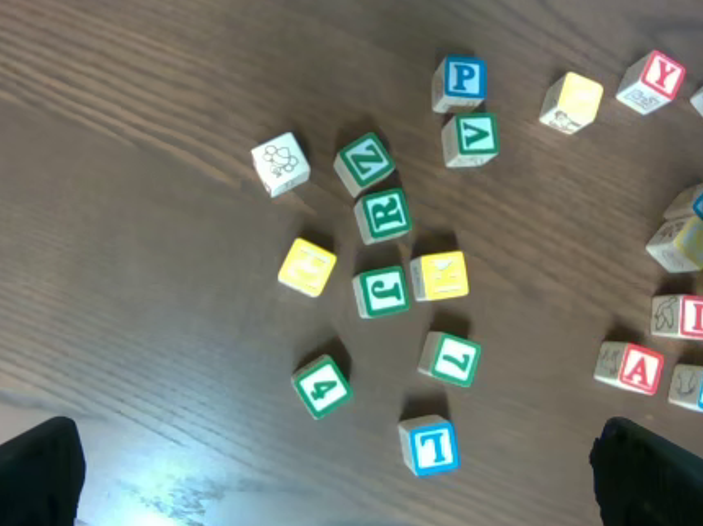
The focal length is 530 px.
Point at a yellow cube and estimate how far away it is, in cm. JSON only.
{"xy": [309, 262], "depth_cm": 35.1}
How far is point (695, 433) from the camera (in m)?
0.401
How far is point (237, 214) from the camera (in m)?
0.378
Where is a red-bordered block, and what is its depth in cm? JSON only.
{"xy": [698, 312], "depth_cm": 37.8}
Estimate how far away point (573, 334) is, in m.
0.398
